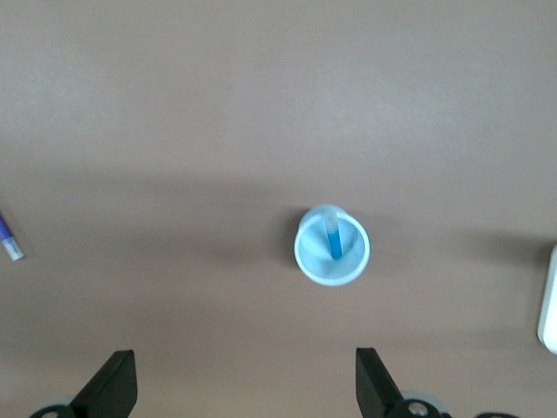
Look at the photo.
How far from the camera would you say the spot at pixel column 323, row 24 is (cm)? 50.0
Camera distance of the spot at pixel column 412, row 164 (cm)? 52.5
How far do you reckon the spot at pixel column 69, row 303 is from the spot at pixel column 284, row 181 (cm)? 40.2
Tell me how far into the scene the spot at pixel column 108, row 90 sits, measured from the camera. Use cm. 53.1
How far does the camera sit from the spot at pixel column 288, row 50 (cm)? 50.9
